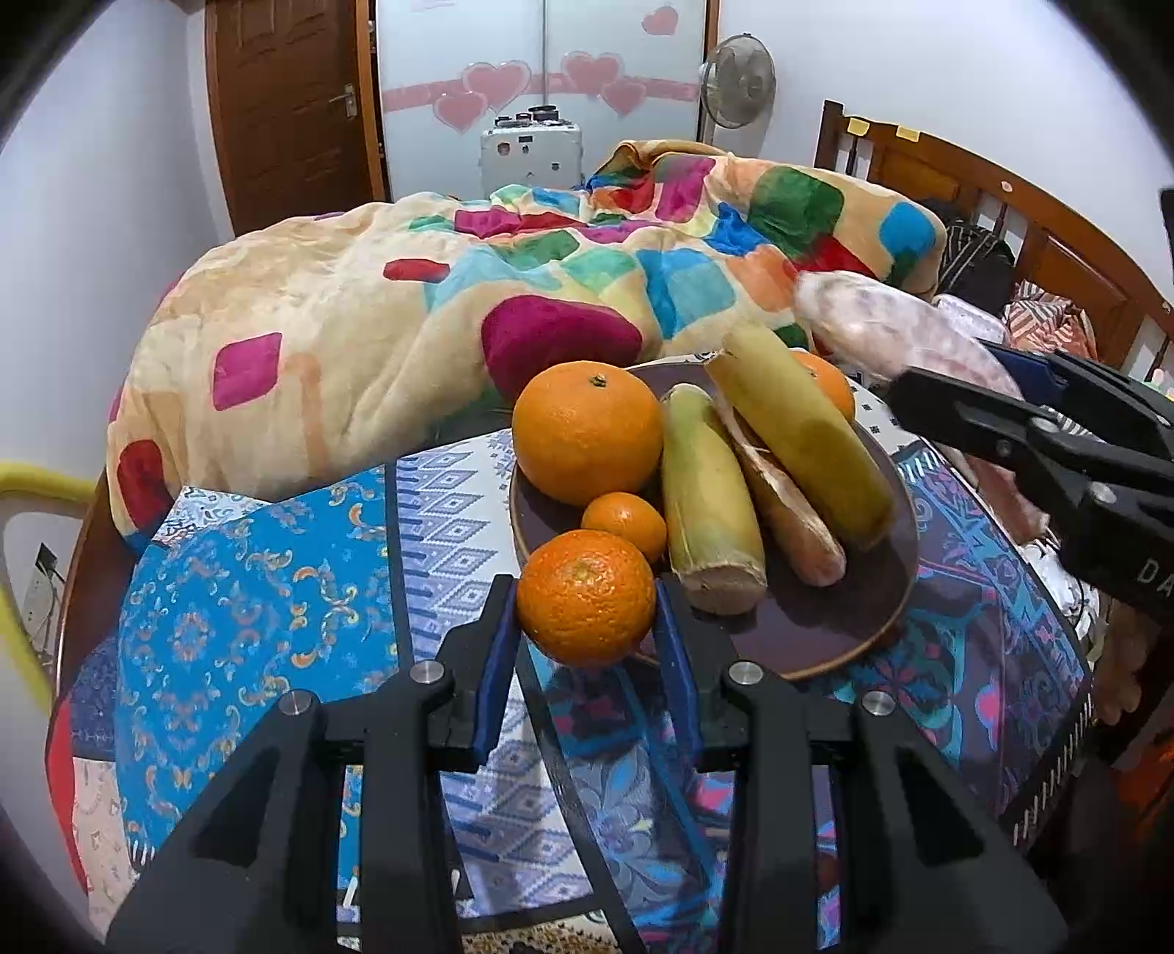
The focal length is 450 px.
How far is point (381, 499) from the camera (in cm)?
21.9
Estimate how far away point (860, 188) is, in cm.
46.5
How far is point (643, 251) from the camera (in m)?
0.502
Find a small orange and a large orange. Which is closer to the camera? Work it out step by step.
Small orange: at (585, 588), depth ~ 10.3 cm
Large orange: at (588, 435), depth ~ 17.3 cm
Depths: 10.3 < 17.3
Answer: small orange
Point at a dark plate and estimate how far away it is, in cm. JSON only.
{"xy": [805, 630], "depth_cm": 15.3}
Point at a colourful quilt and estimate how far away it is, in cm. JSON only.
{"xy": [315, 349], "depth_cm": 37.6}
